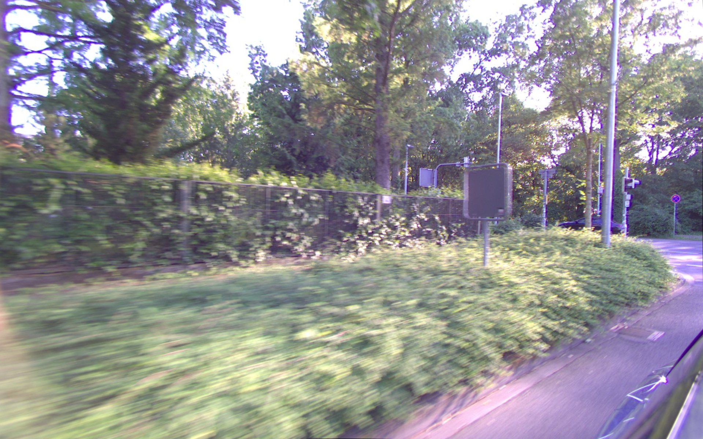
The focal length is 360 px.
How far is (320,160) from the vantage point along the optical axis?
752 inches

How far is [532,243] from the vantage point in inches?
280

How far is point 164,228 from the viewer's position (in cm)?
668

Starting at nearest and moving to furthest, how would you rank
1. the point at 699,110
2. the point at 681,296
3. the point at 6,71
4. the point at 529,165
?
the point at 6,71, the point at 681,296, the point at 699,110, the point at 529,165

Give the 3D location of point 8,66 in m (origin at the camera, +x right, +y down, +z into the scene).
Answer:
(-2.18, -0.93, 2.34)

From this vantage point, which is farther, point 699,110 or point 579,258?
point 699,110

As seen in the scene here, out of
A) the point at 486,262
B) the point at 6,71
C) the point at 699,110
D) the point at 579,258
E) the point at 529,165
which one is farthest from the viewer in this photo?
the point at 529,165

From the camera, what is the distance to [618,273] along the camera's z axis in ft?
18.5

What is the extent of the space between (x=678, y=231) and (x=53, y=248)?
1682 inches

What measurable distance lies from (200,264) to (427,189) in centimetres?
726

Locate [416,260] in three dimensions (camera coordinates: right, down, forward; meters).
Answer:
(1.03, 0.65, 5.36)

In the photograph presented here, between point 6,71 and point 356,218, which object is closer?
point 6,71

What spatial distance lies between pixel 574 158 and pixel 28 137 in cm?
4823

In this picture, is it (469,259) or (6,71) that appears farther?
(469,259)

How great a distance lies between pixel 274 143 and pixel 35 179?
13.7 m

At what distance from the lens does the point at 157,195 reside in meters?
6.54

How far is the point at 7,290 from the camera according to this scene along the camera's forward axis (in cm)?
527

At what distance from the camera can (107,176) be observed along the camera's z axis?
6361 millimetres

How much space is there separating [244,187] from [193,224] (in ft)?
4.14

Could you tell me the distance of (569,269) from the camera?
500cm

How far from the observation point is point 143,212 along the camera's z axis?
21.0 ft

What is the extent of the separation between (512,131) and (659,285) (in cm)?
3837

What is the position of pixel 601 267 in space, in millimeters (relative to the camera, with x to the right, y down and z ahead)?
(4026, 801, 5748)
